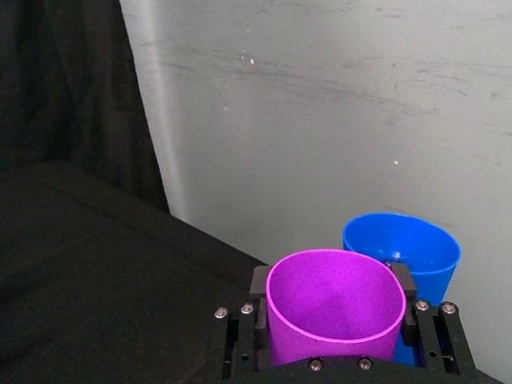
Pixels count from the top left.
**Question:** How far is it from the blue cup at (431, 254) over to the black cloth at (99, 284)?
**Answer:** 381mm

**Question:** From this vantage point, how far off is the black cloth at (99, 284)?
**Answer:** 422mm

